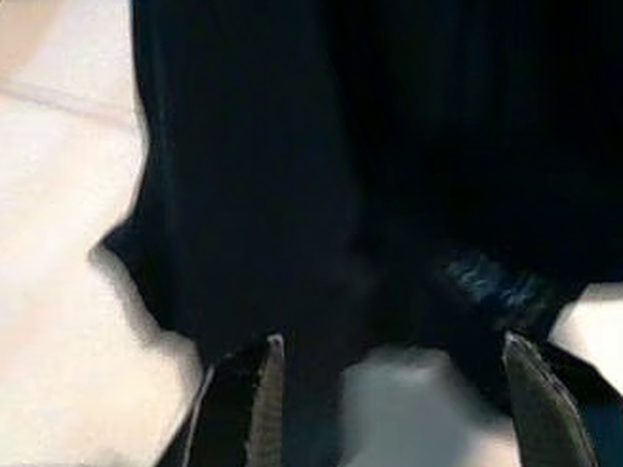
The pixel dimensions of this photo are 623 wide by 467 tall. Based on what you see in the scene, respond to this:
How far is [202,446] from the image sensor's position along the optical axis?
8.3cm

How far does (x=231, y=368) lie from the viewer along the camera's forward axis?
0.329 ft

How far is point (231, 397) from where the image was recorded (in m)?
0.091

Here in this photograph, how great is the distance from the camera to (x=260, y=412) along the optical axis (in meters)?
0.091

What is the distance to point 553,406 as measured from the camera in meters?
0.089

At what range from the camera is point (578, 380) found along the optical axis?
90 millimetres

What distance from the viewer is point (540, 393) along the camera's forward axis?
9.5 cm
